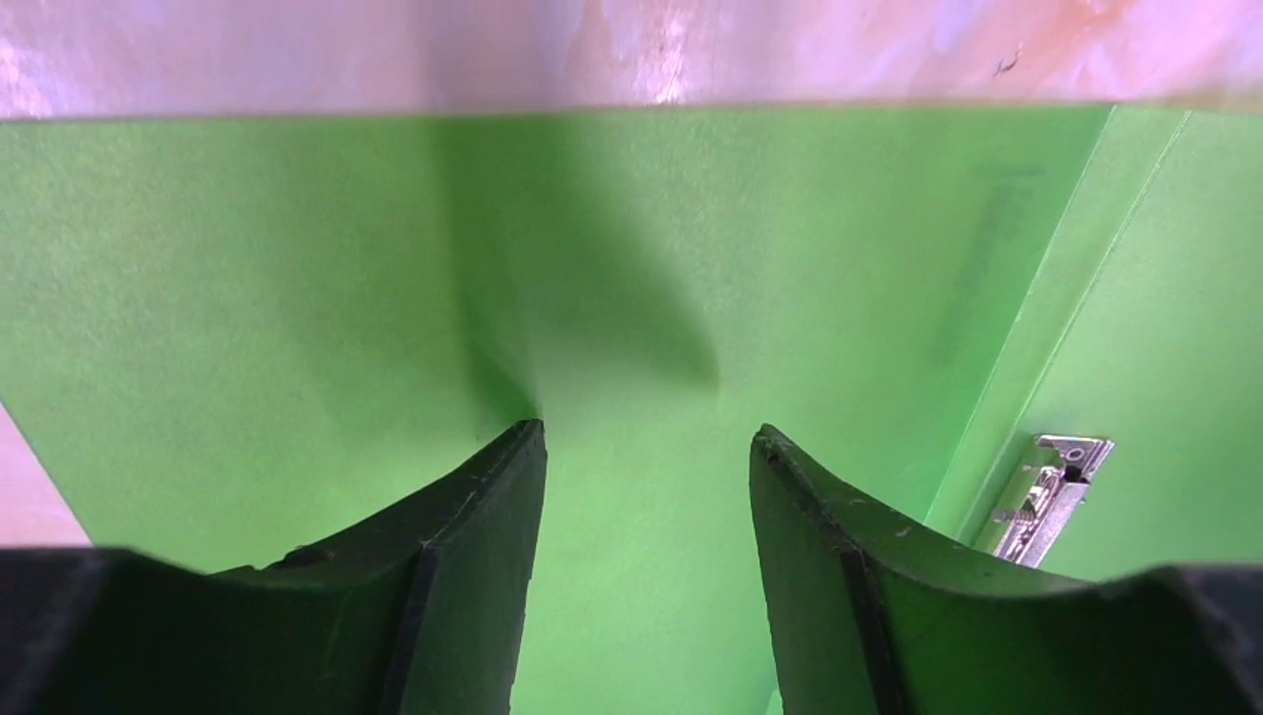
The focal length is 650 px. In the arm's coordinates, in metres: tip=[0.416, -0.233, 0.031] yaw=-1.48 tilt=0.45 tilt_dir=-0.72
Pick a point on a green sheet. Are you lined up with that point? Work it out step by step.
Green sheet: pixel (313, 294)
Going straight down, the gripper lands at: (625, 409)
Error right in the picture ~ -0.060 m
Error up in the picture ~ 0.042 m
Picture right, in the arm's axes = (cos(yaw), sin(yaw)) = (cos(-1.48), sin(-1.48)) = (0.091, -0.996)
Picture up, in the arm's axes = (-sin(yaw), cos(yaw)) = (0.996, 0.091)
Move = error right * picture right + error up * picture up = -0.060 * (0.091, -0.996) + 0.042 * (0.996, 0.091) = (0.036, 0.064) m
Target = tip + move = (0.416, -0.233) + (0.036, 0.064) = (0.452, -0.169) m
Length of the move = sqrt(0.036**2 + 0.064**2) = 0.073 m
Lined up (within 0.02 m)? 0.073 >= 0.02, so no
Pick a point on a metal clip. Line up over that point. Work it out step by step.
Metal clip: pixel (1050, 483)
Going straight down, the gripper lands at: (625, 409)
Error right in the picture ~ 0.152 m
Error up in the picture ~ -0.060 m
Picture right, in the arm's axes = (cos(yaw), sin(yaw)) = (cos(-1.48), sin(-1.48)) = (0.091, -0.996)
Picture up, in the arm's axes = (-sin(yaw), cos(yaw)) = (0.996, 0.091)
Move = error right * picture right + error up * picture up = 0.152 * (0.091, -0.996) + (-0.060) * (0.996, 0.091) = (-0.046, -0.157) m
Target = tip + move = (0.416, -0.233) + (-0.046, -0.157) = (0.370, -0.390) m
Length of the move = sqrt((-0.046)**2 + (-0.157)**2) = 0.164 m
Lined up before the move (within 0.02 m)? 0.164 >= 0.02, so no
